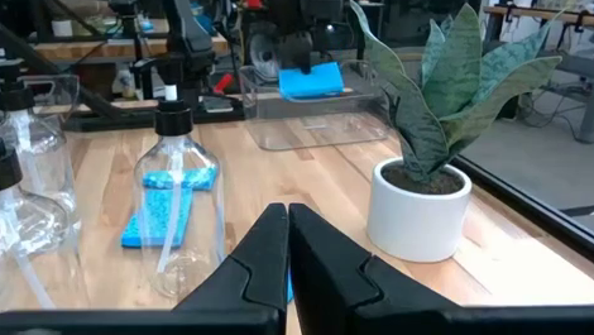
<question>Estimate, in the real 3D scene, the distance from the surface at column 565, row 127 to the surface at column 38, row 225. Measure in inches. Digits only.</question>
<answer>149.4</answer>
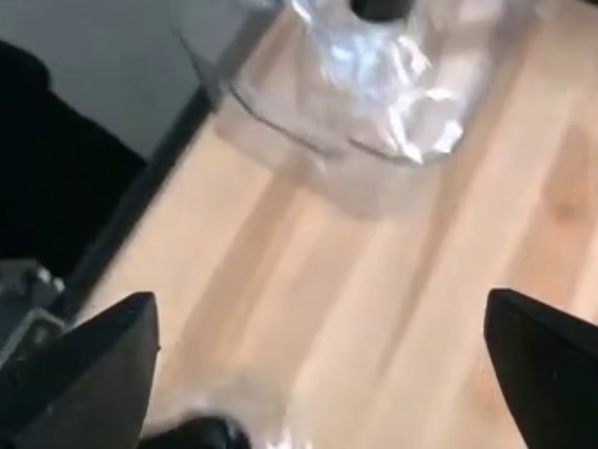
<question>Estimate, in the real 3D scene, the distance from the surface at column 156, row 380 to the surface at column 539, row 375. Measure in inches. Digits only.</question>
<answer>11.1</answer>
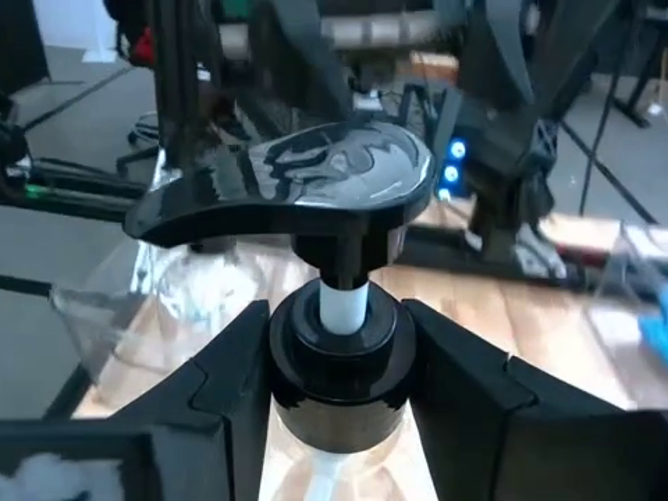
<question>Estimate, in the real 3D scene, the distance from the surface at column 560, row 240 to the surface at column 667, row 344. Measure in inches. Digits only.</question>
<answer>7.2</answer>
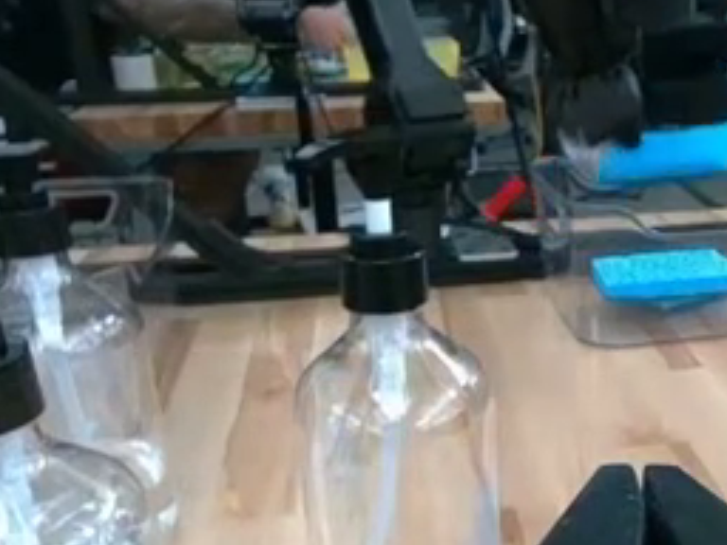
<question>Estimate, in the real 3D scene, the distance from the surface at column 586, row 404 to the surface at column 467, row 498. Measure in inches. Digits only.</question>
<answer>9.3</answer>
